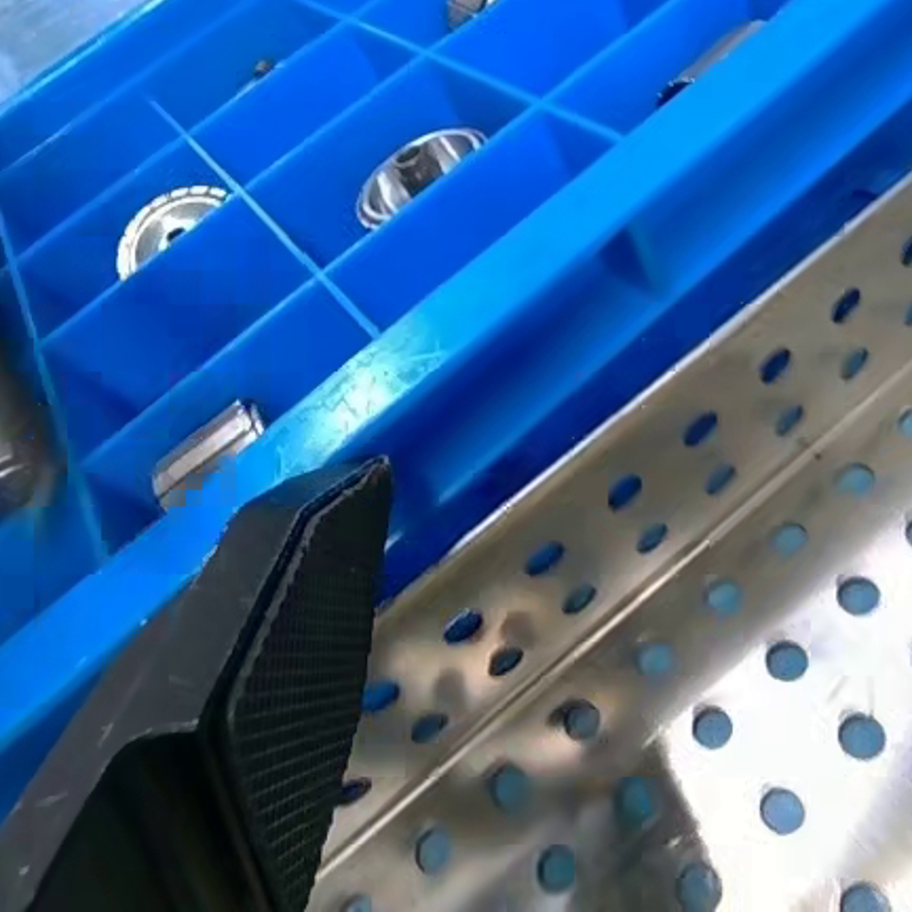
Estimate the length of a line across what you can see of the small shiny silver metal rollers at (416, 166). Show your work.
True span ≈ 2.9 cm
Opposite edges: (358, 214), (461, 129)
Span in pixels = √((461 − 358)² + (214 − 129)²) = 134 px
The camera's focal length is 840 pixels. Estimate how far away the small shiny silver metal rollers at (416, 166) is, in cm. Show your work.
Distance = focal length × true span ÷ span in pixels = 840 × 2.9 ÷ 134 = 18.2 cm
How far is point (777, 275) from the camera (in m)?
0.13
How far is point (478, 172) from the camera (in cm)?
15.4
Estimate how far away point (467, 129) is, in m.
0.18
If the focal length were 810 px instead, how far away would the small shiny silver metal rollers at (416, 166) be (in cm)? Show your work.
Distance = focal length × true span ÷ span in pixels = 810 × 2.9 ÷ 134 = 17.5 cm
